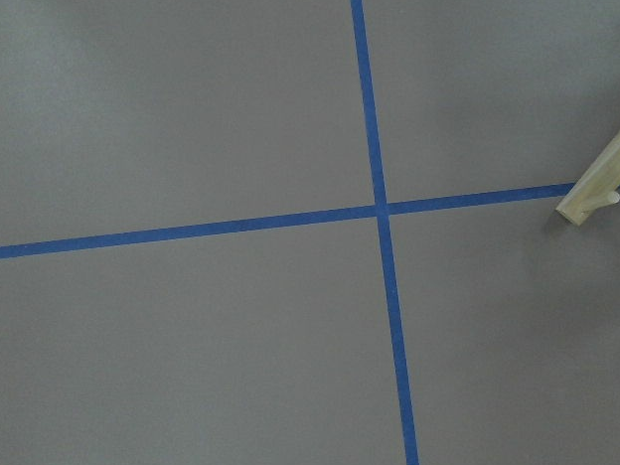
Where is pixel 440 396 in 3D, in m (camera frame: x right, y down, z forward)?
(0.108, 0.136, 0.381)

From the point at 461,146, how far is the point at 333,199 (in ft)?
0.39

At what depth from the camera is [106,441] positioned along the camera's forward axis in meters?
0.38

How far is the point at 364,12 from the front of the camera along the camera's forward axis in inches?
16.04

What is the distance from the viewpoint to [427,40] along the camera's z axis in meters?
0.41

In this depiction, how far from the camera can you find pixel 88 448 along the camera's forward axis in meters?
0.38

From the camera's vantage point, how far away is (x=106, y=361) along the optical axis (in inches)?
15.18

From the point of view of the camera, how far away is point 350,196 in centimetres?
39.3

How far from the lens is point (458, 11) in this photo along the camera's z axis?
40.8 centimetres

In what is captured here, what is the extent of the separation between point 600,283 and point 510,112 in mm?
164

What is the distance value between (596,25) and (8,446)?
62.2 cm

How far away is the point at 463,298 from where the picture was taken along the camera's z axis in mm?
387

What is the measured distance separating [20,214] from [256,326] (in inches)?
8.85

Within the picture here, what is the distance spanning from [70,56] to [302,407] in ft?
1.20

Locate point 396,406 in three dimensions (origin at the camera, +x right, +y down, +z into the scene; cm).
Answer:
(7.2, 14.4, 38.1)

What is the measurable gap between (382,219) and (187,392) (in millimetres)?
219

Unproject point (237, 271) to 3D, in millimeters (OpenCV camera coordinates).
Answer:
(-61, 33, 390)

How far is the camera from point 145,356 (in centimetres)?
38.6
